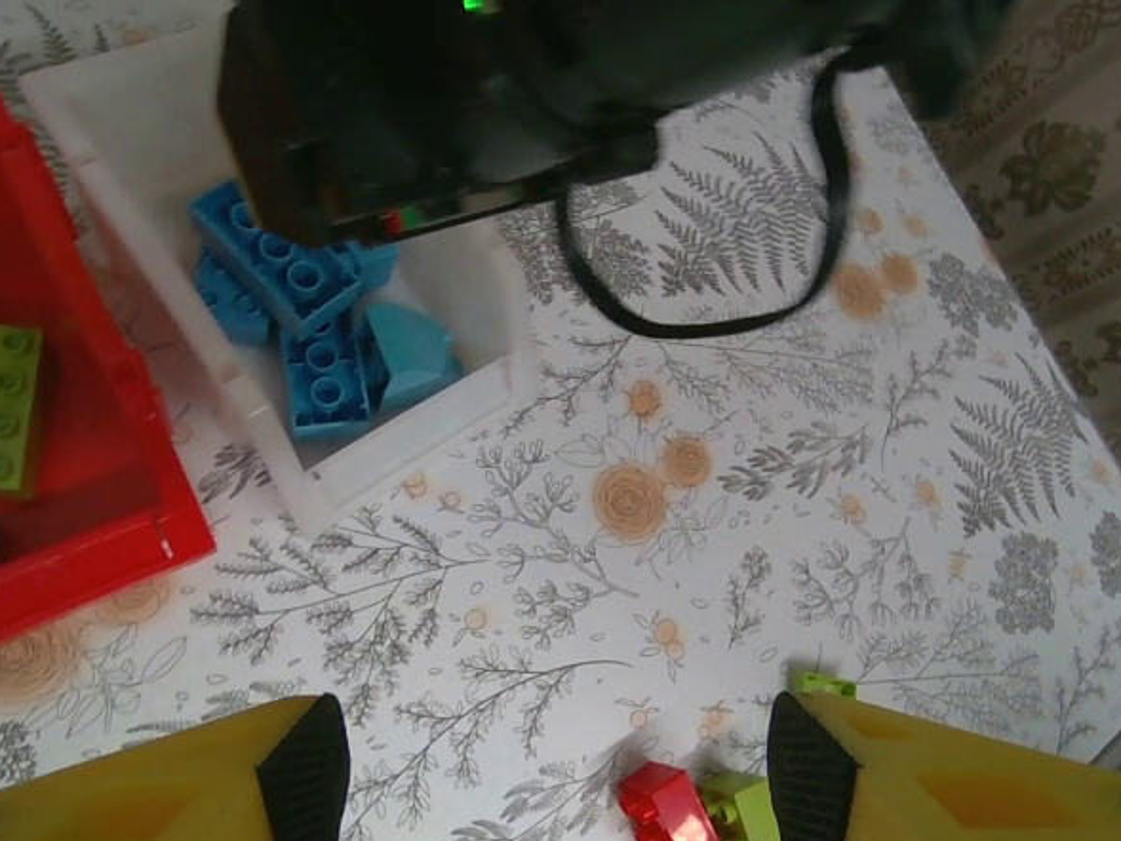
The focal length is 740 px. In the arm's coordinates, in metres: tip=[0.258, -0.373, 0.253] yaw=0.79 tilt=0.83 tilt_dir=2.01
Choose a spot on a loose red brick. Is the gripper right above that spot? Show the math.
Loose red brick: at (680, 828)
Spot straight below the gripper: (354, 710)
Offset right in the image ≈ 0.131 m
Offset up in the image ≈ -0.048 m
Image right, in the arm's axes = (cos(yaw), sin(yaw)) = (cos(0.79), sin(0.79)) = (0.704, 0.710)
Image up, in the arm's axes = (-sin(yaw), cos(yaw)) = (-0.710, 0.704)
Move = offset right · image right + offset up · image up = 0.131 · (0.704, 0.710) + (-0.048) · (-0.710, 0.704) = (0.126, 0.059) m
Goal = tip + move = (0.258, -0.373) + (0.126, 0.059) = (0.384, -0.314) m
Length of the move = √(0.126² + 0.059²) = 0.139 m
Lined up (within 0.02 m)? 0.139 ≥ 0.02, so no
